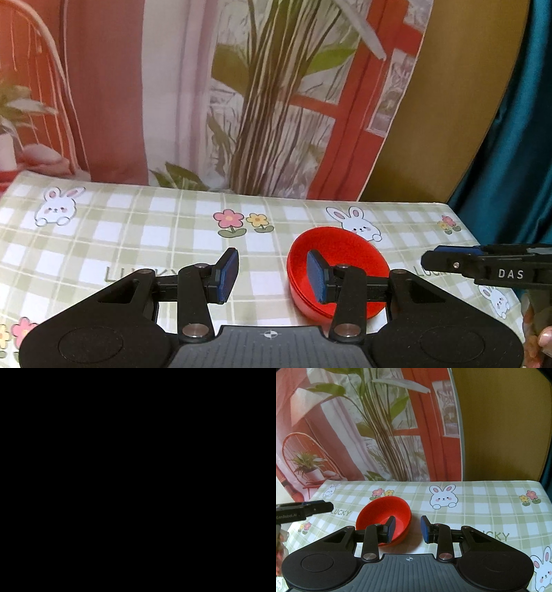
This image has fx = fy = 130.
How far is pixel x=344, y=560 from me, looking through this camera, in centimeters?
Looks like 4.8 cm.

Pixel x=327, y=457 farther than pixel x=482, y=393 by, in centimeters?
The gap is 24.4 cm.

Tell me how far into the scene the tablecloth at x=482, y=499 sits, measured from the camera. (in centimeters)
Looks like 27.8 cm.

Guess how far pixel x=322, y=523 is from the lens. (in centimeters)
34.5 cm.

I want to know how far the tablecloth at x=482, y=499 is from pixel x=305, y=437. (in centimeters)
It comes to 66.9 cm.

